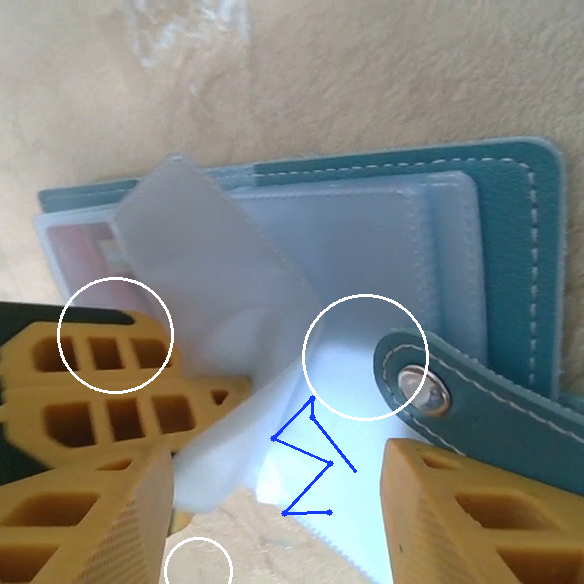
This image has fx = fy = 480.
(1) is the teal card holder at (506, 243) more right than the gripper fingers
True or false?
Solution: True
